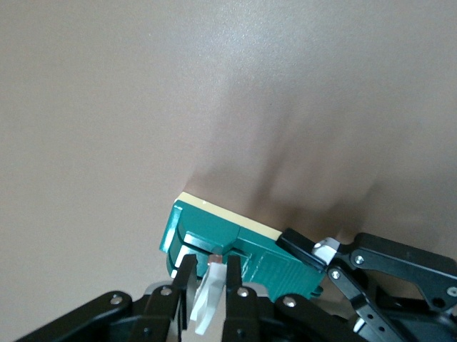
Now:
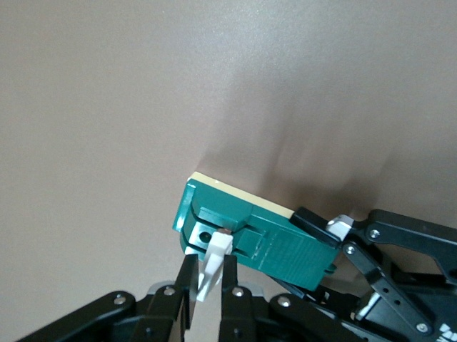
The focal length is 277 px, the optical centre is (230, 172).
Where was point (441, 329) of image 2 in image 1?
out of view
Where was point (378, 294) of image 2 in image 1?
[362, 320]
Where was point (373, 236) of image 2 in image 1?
[357, 262]
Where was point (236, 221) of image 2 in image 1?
[222, 245]
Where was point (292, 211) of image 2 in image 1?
[279, 233]
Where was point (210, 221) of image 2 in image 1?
[196, 245]
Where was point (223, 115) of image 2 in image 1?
[211, 136]
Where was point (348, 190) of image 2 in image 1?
[335, 212]
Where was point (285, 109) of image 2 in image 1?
[272, 131]
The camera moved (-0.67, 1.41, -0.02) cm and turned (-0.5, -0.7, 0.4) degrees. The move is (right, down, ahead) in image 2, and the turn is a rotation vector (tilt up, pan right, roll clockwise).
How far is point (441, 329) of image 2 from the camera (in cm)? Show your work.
In image 1: out of view, so can't triangulate
Depth ≈ 16.3 cm
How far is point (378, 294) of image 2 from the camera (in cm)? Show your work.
In image 1: (362, 320)
Lens distortion: small
Corrected for the turn = (362, 320) rotated by (0.5, 0.7, -0.4) degrees = (367, 317)
Disparity in y = 317 − 294 = 23 px
Pixels from centre = 317 − 172 = 145 px
Depth = (focal length × move down − pixels from centre × move ahead) / disparity = (277 × 1.41 − 145 × (-0.02)) / 23 = (390.57 − (-2.9)) / 23 = 393.47 / 23 = 17.1 cm
